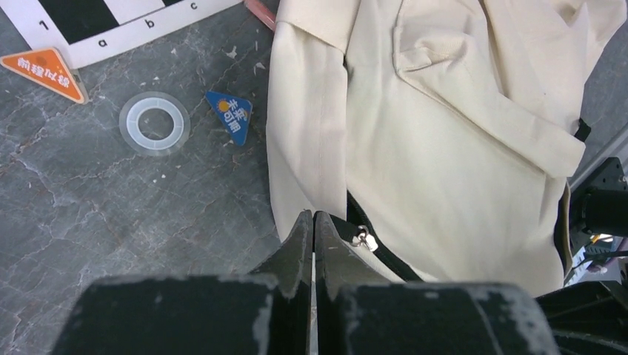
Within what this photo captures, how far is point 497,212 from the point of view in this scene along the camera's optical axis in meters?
0.27

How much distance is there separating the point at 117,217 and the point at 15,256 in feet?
0.22

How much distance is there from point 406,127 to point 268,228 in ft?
0.48

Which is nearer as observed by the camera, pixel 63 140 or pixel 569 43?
pixel 63 140

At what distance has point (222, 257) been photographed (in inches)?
10.82

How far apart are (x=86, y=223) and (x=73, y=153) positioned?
0.173 ft

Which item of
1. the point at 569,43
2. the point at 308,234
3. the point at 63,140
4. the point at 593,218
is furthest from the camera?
the point at 593,218

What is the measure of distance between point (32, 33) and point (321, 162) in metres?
0.22

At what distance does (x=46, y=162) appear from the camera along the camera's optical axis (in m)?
0.23

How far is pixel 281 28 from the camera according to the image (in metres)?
0.22

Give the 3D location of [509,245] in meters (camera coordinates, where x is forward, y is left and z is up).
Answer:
(0.276, -0.165, -0.058)

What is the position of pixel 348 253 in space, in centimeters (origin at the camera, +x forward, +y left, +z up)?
(9.4, -0.9, -2.2)

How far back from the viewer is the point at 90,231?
9.35 inches

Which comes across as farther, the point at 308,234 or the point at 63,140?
the point at 63,140

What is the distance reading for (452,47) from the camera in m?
0.25

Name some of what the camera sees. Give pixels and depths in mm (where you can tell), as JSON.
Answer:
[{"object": "student bag", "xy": [459, 149], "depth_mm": 259}, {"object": "ring", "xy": [155, 122]}, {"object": "table", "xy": [112, 215], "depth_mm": 243}]

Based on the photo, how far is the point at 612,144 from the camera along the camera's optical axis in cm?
49.3

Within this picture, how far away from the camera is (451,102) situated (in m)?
0.25
